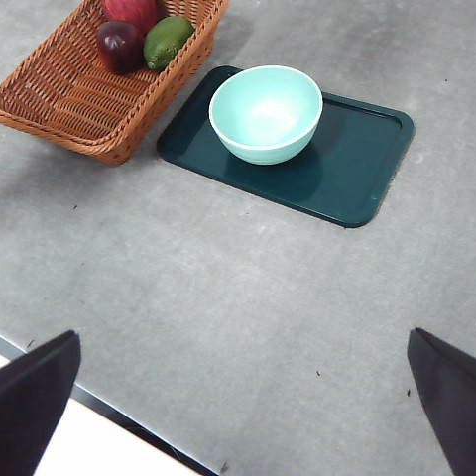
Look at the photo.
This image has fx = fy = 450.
Should the TCP slide left or right to align with the dark tray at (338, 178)?
A) left
B) right
B)
lateral/vertical alignment correction for the bowl at (266, 111)
A) left 2.6cm, up 2.0cm
B) right 2.6cm, down 2.0cm
C) right 2.6cm, up 2.0cm
D) left 2.6cm, down 2.0cm
C)
Compute the depth of the bowl at (266, 111) in camera coordinates.
A) 51.3cm
B) 33.9cm
A)
how far forward must the claw go to be level with the dark tray
A) 19.7cm
B) 10.7cm
C) 36.3cm
C)
